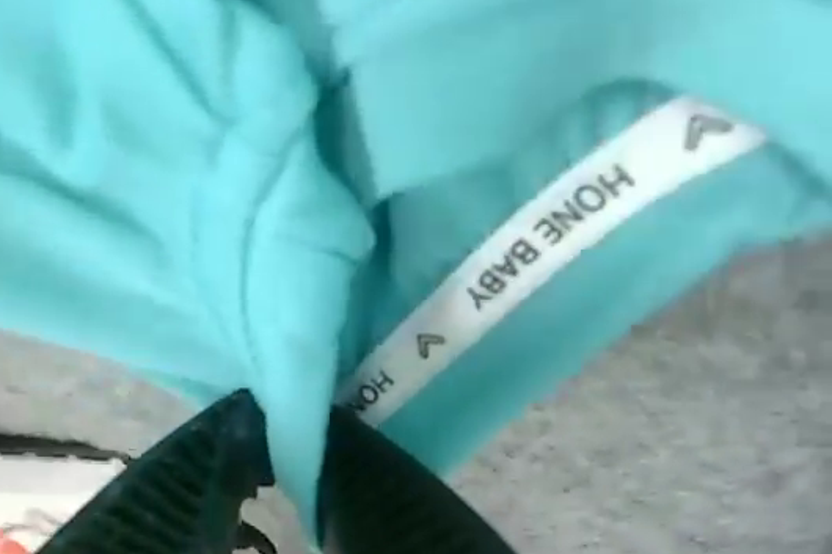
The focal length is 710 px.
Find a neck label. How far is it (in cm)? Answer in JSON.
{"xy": [534, 248], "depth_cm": 11.3}
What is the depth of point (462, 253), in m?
0.12
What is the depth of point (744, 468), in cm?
15.2
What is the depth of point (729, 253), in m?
0.11
